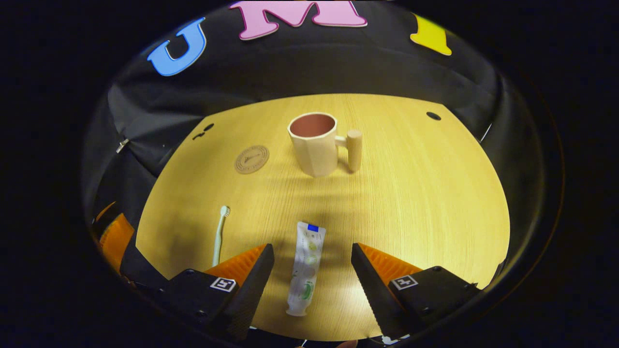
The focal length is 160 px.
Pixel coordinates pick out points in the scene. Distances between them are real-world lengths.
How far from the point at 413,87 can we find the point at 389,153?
42.5 centimetres

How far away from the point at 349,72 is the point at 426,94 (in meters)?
0.340

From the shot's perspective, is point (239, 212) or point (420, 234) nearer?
point (420, 234)

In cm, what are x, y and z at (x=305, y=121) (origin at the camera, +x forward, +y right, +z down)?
(25.6, -0.7, -11.4)

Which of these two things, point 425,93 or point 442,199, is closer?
point 442,199

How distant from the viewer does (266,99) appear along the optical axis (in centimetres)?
56.6

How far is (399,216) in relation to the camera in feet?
0.684

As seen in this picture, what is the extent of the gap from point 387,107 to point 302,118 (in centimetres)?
35.3

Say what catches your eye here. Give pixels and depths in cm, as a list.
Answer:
- white toothpaste tube (305, 268): 17.7 cm
- beige cup (314, 143): 21.4 cm
- toothbrush (218, 234): 22.8 cm

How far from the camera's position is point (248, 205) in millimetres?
269

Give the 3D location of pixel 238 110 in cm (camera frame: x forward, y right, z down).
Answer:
(59.0, -32.7, -34.9)

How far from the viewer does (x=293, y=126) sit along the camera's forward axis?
24.4cm

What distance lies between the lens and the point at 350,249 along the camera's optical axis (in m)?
0.193

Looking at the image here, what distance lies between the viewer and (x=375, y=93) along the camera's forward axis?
0.483 m

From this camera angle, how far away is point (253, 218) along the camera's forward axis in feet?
0.820

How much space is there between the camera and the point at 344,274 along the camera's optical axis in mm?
171

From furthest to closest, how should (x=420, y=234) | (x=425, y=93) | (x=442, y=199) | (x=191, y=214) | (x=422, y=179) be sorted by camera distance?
(x=425, y=93) > (x=191, y=214) > (x=422, y=179) > (x=442, y=199) > (x=420, y=234)

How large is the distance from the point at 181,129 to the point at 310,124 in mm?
822
